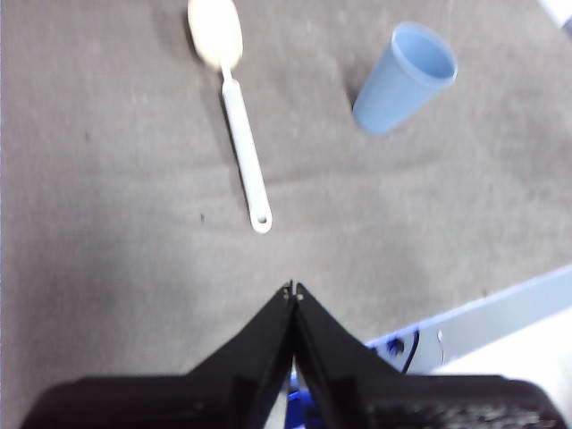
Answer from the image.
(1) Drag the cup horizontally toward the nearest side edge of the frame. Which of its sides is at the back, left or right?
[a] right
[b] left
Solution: b
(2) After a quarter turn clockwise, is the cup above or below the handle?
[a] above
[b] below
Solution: b
